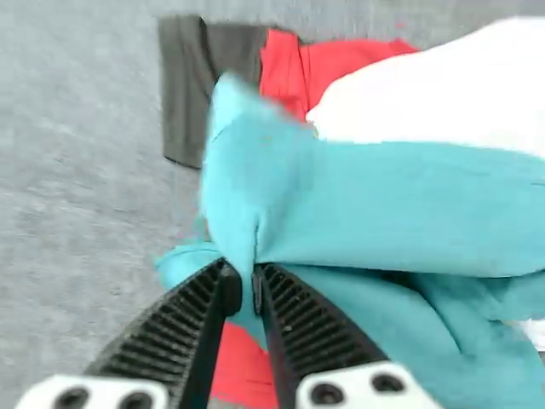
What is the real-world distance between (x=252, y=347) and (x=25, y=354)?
17.1 centimetres

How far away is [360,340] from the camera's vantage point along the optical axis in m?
0.090

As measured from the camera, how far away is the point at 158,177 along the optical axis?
31.9 centimetres

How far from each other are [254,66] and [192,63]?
0.178 ft

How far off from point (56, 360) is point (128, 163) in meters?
0.160

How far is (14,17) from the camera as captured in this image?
336 millimetres

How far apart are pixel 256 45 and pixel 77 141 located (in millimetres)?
172

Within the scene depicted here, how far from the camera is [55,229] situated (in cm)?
30.5

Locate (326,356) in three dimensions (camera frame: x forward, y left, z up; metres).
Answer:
(0.086, -0.014, -0.035)

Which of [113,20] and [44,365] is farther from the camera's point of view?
[113,20]

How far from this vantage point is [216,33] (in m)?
0.338

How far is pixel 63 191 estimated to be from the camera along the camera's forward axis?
0.312m

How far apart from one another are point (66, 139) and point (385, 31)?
0.930ft

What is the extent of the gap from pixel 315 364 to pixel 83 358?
0.270m

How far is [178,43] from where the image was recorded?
13.40 inches

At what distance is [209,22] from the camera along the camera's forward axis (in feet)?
1.135

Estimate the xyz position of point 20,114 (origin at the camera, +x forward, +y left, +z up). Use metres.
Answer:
(0.324, 0.203, 0.071)

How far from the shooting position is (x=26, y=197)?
309 millimetres

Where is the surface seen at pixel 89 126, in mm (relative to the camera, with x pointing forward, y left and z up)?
(324, 145, 61)
